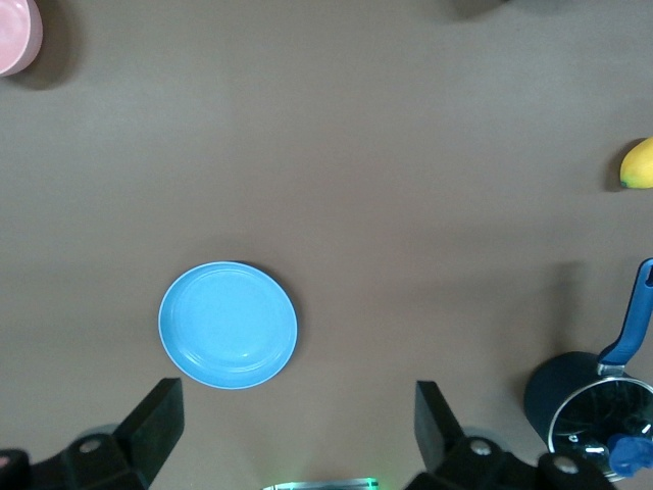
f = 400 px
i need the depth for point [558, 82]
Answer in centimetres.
~51.7 cm.
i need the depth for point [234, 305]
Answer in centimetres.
~57.7 cm.
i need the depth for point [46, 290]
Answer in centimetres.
~57.1 cm.
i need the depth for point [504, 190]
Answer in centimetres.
~54.9 cm.
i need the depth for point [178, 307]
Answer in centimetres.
~57.5 cm.
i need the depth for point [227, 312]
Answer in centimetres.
~57.9 cm.
